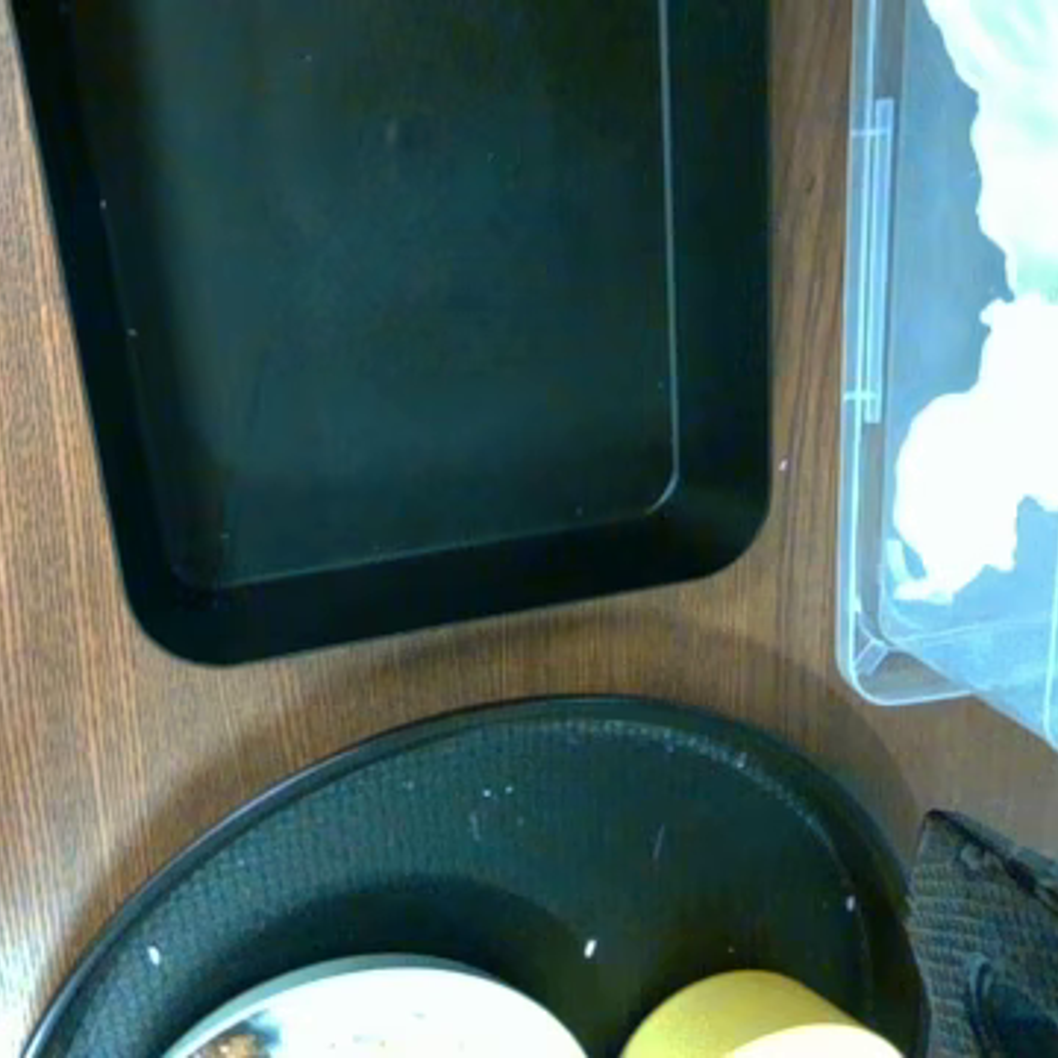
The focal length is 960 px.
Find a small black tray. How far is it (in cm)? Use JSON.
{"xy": [409, 204], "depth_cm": 27.9}
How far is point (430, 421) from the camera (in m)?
0.297
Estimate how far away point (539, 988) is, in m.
0.362
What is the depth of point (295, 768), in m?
0.317
